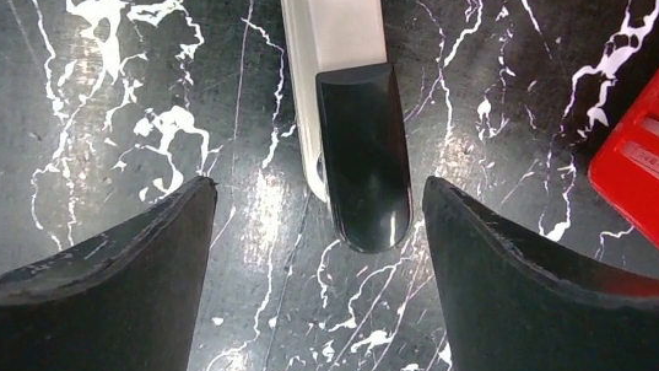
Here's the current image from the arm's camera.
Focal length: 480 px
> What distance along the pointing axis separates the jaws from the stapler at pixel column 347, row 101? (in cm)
2.1 cm
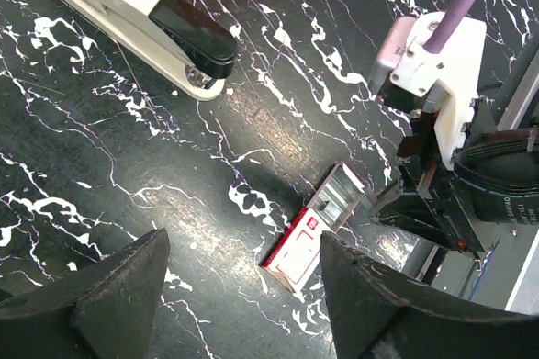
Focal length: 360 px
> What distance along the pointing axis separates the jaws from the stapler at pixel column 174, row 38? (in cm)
15.6 cm
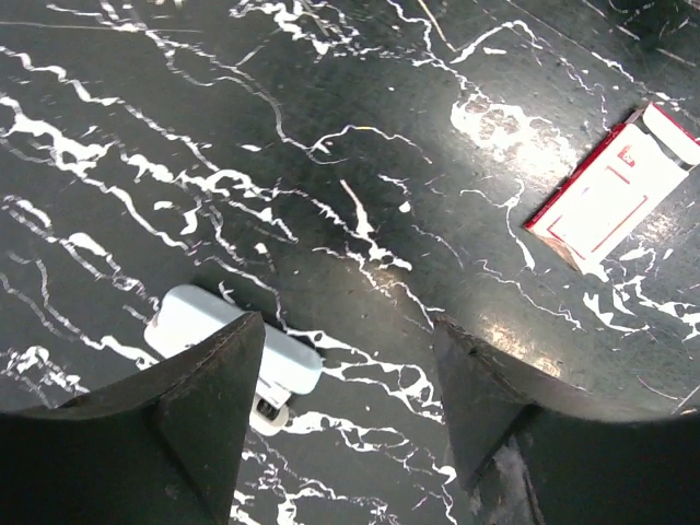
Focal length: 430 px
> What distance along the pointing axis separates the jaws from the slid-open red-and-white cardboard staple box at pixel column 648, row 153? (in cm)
9.4 cm
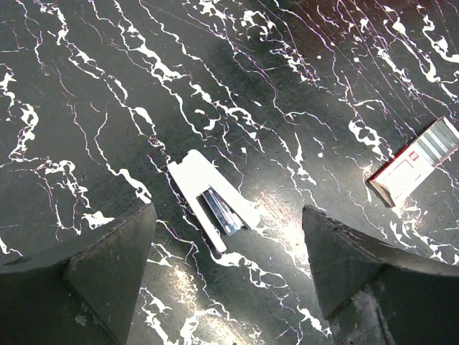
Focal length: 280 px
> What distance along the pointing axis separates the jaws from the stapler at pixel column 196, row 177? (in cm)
10.0 cm
